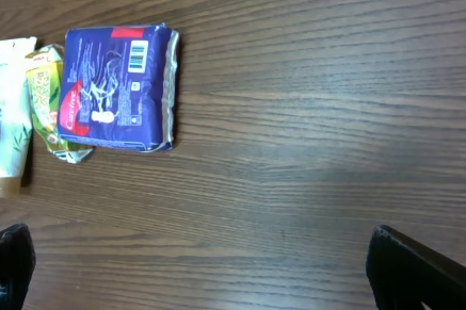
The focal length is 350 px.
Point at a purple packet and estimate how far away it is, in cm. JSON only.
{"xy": [118, 86], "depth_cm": 35.5}
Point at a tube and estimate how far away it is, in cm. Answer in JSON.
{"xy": [4, 124], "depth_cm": 44.4}
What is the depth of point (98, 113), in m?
0.36
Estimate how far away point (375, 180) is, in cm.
31.6
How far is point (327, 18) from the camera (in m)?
0.34
